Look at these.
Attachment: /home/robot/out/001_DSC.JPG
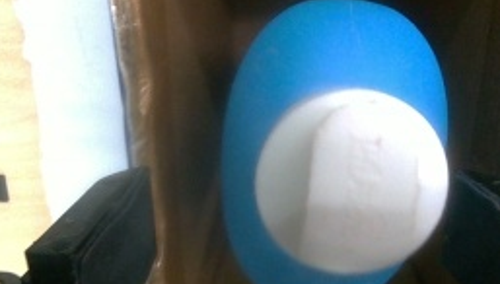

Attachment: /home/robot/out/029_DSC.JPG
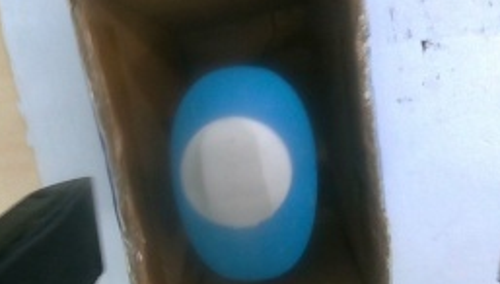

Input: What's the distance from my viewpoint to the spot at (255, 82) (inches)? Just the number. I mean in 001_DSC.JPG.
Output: 3.7
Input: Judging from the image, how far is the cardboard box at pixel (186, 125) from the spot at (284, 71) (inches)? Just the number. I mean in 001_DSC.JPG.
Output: 2.2
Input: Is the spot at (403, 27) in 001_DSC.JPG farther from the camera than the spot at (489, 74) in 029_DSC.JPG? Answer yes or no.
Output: no
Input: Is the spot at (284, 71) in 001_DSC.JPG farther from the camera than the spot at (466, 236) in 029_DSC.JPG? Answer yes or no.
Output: no
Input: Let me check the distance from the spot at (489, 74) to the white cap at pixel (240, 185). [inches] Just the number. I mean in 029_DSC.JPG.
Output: 10.2
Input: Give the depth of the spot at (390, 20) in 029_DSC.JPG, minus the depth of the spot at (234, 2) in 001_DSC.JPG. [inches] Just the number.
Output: 2.1
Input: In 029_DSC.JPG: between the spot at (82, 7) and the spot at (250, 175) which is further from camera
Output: spot at (82, 7)
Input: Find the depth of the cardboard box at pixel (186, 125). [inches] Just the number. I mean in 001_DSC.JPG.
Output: 5.5
